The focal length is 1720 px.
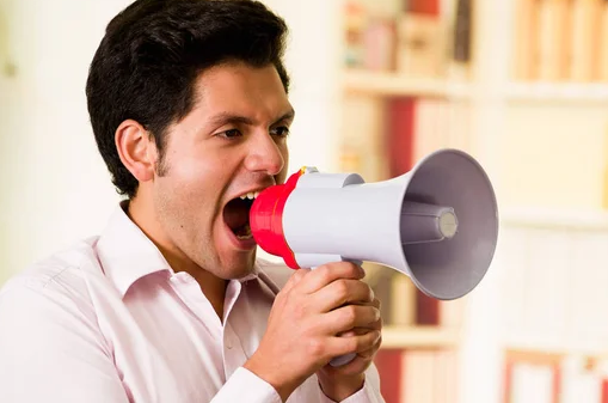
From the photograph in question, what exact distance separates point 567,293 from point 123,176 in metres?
3.08

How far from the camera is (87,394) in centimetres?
218

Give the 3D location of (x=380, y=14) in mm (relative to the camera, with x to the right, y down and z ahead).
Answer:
(257, -626, 5790)

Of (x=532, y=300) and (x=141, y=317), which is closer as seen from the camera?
(x=141, y=317)

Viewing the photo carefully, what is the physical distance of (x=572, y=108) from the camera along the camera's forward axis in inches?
230

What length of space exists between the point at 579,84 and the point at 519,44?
24 centimetres

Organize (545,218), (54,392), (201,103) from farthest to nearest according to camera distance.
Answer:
1. (545,218)
2. (201,103)
3. (54,392)

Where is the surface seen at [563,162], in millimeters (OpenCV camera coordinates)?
(865, -132, 5748)

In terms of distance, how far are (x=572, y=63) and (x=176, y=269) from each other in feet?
10.5

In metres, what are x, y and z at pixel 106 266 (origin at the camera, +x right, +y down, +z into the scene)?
(-0.29, 0.10, 2.58)

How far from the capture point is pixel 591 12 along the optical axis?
563 centimetres

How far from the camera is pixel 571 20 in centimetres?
567

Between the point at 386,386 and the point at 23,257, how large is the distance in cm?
133

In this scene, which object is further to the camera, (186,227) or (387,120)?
(387,120)

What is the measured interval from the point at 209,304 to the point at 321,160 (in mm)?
3739

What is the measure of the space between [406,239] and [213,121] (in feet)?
1.59

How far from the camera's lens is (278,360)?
2.20 metres

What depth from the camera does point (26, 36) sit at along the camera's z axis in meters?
5.93

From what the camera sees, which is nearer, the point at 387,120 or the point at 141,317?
the point at 141,317

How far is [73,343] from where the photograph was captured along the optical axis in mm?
2275

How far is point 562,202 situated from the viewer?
18.9 feet

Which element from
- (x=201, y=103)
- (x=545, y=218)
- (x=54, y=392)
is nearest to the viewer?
(x=54, y=392)

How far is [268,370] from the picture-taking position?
7.24ft
